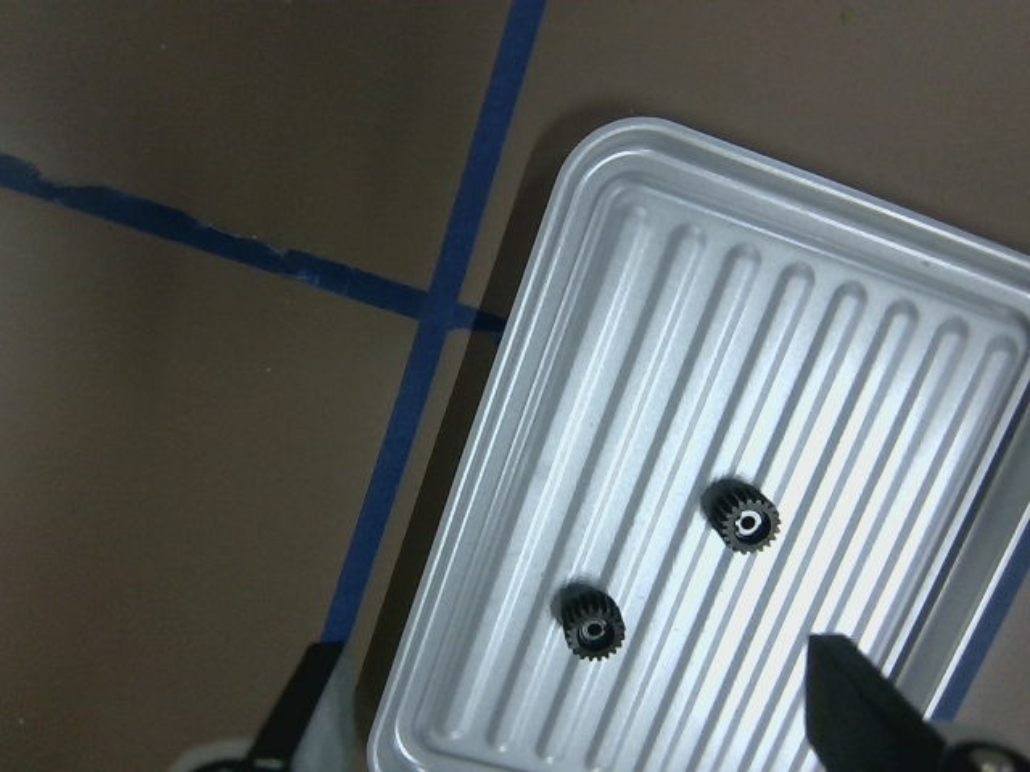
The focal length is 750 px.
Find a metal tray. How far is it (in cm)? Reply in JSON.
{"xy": [731, 314], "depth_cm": 25.5}
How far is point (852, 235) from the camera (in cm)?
25.0
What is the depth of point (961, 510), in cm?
27.6
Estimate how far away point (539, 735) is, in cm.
28.6
